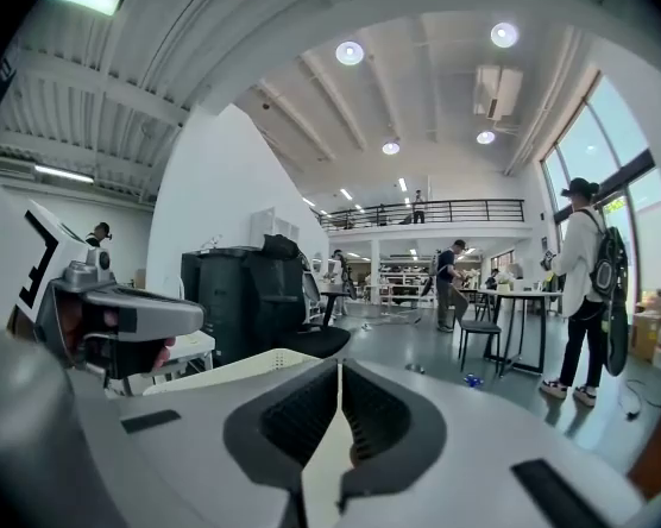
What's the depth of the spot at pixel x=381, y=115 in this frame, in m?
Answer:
4.753
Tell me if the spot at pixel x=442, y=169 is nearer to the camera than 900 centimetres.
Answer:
Yes
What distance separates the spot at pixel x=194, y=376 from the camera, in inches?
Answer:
10.7
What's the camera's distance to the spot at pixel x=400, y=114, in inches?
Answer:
175.0
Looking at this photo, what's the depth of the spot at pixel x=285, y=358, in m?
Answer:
0.459
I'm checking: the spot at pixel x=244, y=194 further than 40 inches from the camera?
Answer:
Yes
